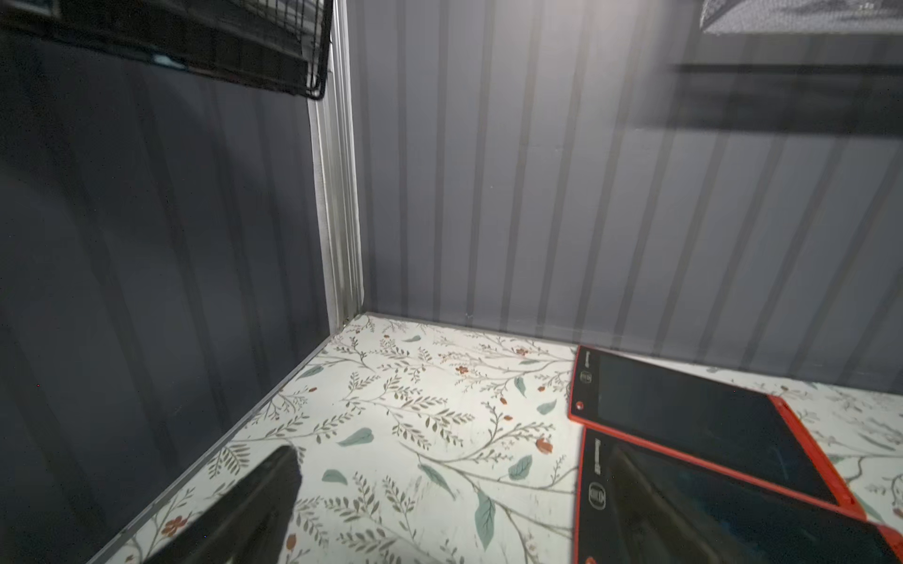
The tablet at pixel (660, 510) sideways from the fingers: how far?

Right: 4.7 centimetres

